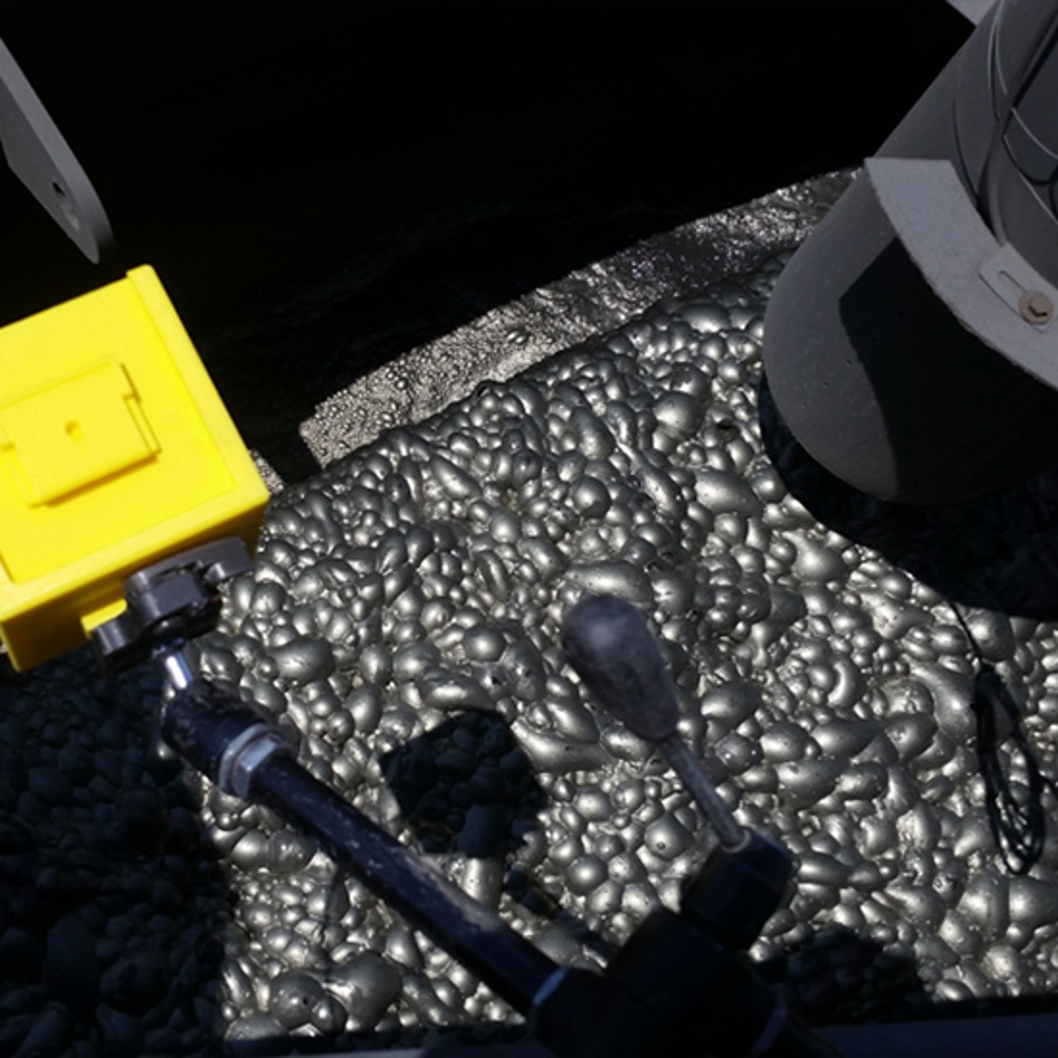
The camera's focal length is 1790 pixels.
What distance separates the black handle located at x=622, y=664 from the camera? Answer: about 64.7 cm
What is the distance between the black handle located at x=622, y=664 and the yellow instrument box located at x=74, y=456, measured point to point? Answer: about 24.0 cm
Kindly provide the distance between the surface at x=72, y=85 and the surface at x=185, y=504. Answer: about 34.8 cm
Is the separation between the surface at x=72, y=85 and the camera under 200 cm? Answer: yes
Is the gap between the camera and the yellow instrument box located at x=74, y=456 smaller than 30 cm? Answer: no
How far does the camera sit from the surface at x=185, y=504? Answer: about 73.5 cm
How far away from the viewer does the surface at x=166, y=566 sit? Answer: about 73.2 cm
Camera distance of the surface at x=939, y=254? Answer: about 88.3 cm
